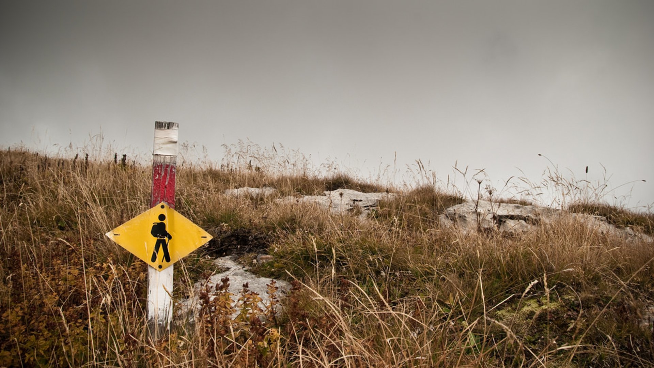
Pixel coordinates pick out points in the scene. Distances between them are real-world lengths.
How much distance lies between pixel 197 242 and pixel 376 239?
1.81 meters

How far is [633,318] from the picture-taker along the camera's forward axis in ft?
6.41

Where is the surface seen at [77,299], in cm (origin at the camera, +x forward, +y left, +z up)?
(231, 179, -83)

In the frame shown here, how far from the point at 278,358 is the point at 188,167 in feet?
22.9

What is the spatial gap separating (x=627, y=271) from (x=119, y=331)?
145 inches

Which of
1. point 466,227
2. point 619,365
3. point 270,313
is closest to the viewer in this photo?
point 619,365

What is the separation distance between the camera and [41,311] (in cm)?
207

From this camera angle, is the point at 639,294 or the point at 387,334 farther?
the point at 639,294

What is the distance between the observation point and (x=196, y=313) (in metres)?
2.05

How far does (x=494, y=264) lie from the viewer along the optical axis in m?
2.61

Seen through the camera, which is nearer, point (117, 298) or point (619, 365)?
point (619, 365)

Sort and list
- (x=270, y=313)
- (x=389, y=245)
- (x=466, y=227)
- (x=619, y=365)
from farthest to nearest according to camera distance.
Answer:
1. (x=466, y=227)
2. (x=389, y=245)
3. (x=270, y=313)
4. (x=619, y=365)

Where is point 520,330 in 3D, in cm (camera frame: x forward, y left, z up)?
(210, -126, -96)

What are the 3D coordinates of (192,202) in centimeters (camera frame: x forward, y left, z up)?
(482, 200, -28)

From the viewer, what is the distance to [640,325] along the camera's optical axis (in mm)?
1981

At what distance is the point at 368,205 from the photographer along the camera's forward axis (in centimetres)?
610

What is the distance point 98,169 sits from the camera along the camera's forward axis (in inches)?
239

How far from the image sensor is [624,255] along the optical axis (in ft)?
9.25

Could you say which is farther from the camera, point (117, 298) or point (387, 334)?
point (117, 298)

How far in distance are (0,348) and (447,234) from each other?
3702 mm

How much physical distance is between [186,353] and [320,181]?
627cm

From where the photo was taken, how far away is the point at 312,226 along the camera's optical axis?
4051 mm

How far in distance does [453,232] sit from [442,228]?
747mm
